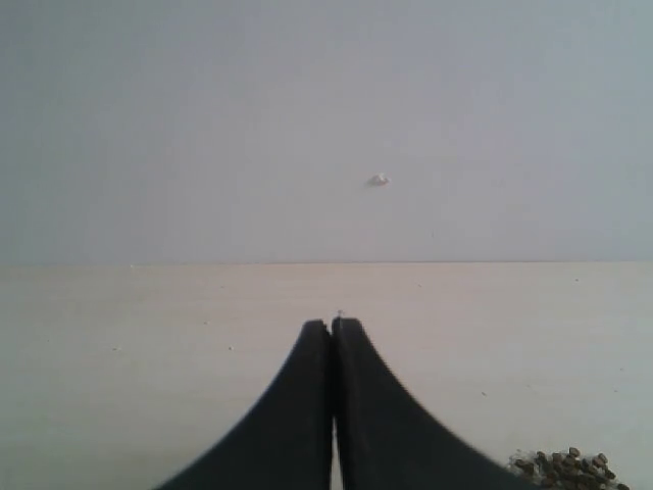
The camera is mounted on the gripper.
- real distance the surface at (115, 200) to the surface at (54, 321): 0.175 m
- depth at the surface at (214, 198): 0.672 m
- nearer the camera, the surface at (573, 383) or the surface at (115, 200): the surface at (573, 383)
- sensor-to-surface at (26, 148) distance: 0.628 m
- depth reading for the surface at (54, 321): 0.555 m
- the surface at (335, 211) distance to camera: 0.693 m
- the surface at (16, 297) z distance from camera: 0.601 m
